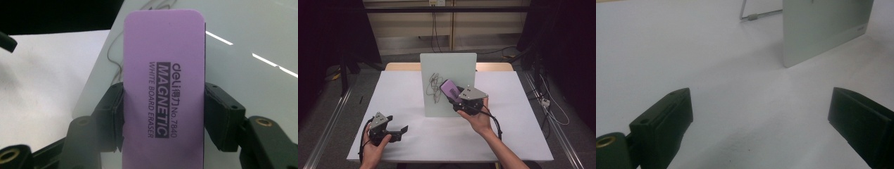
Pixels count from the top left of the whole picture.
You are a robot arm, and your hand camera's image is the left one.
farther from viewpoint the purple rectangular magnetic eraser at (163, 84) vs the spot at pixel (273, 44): spot at pixel (273, 44)
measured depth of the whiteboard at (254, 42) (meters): 0.131
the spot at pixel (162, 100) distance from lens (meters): 0.087
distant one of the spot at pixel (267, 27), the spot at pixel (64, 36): spot at pixel (64, 36)
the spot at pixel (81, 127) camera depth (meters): 0.063
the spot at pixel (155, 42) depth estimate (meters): 0.087
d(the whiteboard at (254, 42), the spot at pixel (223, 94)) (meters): 0.082
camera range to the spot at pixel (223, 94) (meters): 0.081
